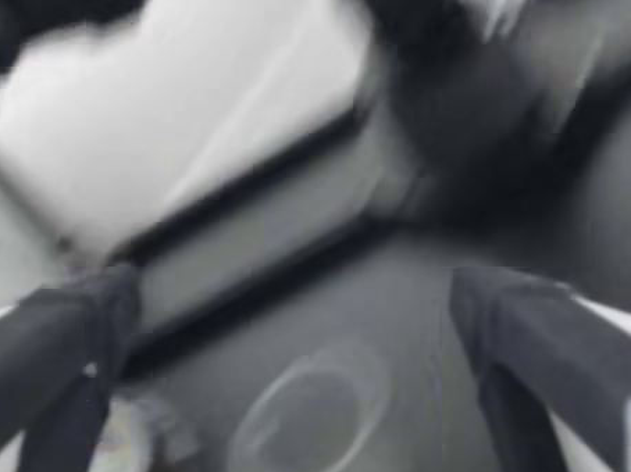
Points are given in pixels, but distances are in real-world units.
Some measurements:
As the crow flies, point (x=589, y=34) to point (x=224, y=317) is 35 cm.
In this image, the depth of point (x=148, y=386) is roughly 71 cm.
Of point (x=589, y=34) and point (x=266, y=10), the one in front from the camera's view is point (x=589, y=34).
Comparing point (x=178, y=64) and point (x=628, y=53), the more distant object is point (x=178, y=64).
